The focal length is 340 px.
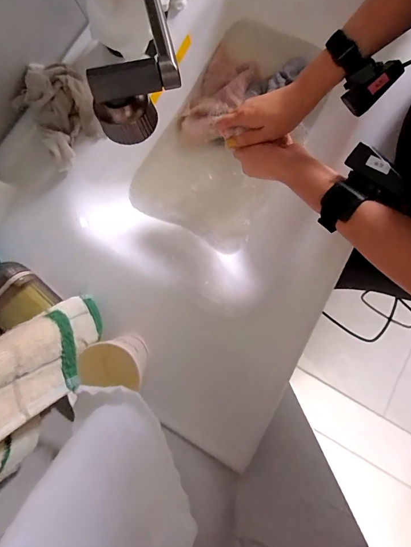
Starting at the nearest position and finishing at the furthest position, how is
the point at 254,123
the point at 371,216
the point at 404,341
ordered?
the point at 371,216, the point at 254,123, the point at 404,341

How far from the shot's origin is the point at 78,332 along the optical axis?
42.2 centimetres

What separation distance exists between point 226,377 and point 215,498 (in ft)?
0.37

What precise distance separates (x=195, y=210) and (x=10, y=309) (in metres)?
0.28

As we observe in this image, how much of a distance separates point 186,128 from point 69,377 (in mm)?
401

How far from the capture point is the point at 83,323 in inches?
16.79

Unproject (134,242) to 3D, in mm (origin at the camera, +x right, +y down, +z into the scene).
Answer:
(-100, -53, 508)

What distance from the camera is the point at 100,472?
257 millimetres

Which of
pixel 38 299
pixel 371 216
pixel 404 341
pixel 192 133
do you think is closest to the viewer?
pixel 371 216

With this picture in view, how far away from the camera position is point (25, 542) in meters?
0.21

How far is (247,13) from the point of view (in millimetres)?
493

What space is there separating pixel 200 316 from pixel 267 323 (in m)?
0.09

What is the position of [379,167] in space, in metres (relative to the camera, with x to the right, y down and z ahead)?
(0.185, -0.114, 0.328)

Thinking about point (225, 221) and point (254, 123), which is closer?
point (254, 123)

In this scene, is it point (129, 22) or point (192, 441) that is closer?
point (129, 22)

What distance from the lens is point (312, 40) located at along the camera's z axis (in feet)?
1.73

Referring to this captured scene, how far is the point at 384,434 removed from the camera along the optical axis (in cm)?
126.2

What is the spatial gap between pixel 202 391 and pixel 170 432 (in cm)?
5.3

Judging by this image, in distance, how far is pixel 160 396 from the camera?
1.507 ft

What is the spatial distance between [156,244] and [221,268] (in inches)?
4.04

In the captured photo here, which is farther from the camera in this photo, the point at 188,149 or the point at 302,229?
the point at 188,149

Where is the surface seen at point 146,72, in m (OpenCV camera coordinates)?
(-0.048, -0.165, 0.251)

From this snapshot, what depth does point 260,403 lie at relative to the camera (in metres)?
0.45
